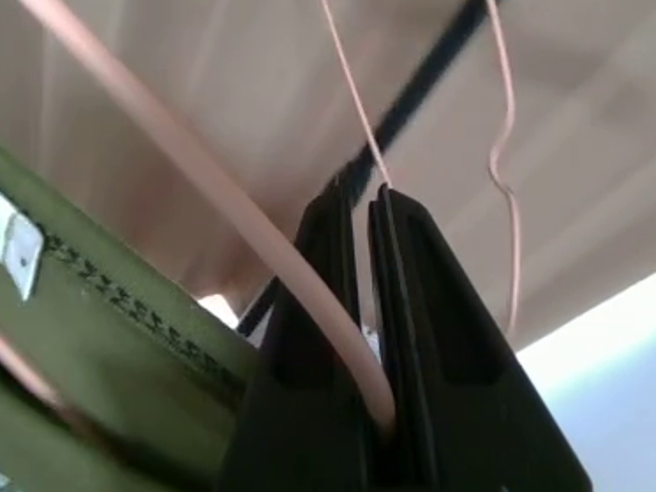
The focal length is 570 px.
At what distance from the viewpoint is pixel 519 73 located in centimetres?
69.4

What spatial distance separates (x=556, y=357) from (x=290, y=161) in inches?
26.00

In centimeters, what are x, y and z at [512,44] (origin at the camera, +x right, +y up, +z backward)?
(21.6, 23.5, -66.1)

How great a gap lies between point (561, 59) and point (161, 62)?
494 millimetres

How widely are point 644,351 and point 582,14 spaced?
607 mm

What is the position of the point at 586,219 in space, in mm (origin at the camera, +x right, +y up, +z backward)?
(425, 44, -938)

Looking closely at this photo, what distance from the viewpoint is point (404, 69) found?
694 mm

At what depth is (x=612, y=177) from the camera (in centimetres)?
86.6

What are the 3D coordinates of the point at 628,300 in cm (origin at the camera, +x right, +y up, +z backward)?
(52.5, -9.5, -99.9)

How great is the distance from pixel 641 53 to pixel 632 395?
1.947 ft

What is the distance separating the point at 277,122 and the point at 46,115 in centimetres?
31.9

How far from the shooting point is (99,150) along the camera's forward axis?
0.846m

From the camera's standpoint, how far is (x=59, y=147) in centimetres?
83.7

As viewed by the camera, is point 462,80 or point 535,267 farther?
point 535,267

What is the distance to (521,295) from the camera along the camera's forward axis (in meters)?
1.139

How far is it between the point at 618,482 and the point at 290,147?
801mm

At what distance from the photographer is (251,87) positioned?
744 mm

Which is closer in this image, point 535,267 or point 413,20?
point 413,20

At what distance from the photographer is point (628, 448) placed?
985 mm

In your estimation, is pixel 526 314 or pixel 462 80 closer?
pixel 462 80

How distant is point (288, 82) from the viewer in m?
0.731
